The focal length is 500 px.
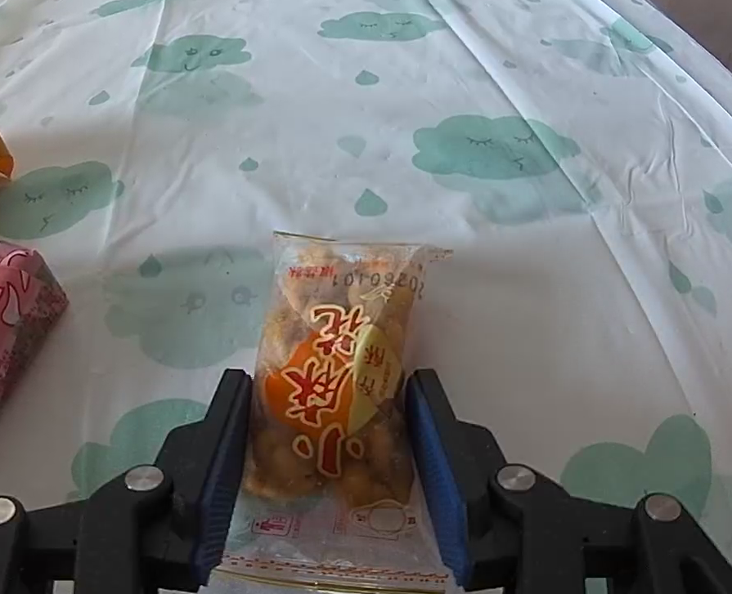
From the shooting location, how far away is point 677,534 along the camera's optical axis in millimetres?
63

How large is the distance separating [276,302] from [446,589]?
0.083 m

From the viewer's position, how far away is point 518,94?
219mm

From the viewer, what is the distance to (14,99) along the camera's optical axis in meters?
0.217

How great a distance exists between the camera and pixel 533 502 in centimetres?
7.4

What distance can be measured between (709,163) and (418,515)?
213mm

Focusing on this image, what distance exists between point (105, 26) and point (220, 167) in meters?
0.192

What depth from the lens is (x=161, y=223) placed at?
0.540 feet

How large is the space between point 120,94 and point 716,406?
0.929 feet

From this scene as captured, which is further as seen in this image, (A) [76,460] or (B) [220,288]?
(B) [220,288]

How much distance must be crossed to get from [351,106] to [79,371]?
15.2 cm

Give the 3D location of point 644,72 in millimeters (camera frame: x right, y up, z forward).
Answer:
(171, 129, 247)

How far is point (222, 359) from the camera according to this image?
13.6cm

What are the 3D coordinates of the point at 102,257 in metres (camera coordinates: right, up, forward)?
(-0.090, 0.012, 0.155)

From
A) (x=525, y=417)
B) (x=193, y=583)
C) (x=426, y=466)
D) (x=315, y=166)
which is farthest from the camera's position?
(x=315, y=166)

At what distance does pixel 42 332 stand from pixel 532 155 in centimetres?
19.1

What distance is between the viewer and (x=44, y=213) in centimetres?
16.6

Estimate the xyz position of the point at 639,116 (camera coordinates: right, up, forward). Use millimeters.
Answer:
(141, 88, 217)

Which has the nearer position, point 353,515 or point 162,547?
point 162,547

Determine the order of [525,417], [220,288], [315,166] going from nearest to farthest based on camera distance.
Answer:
[525,417], [220,288], [315,166]

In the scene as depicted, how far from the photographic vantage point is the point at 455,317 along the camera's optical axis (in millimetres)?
147

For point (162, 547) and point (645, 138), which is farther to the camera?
point (645, 138)

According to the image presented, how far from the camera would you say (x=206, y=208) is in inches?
6.64
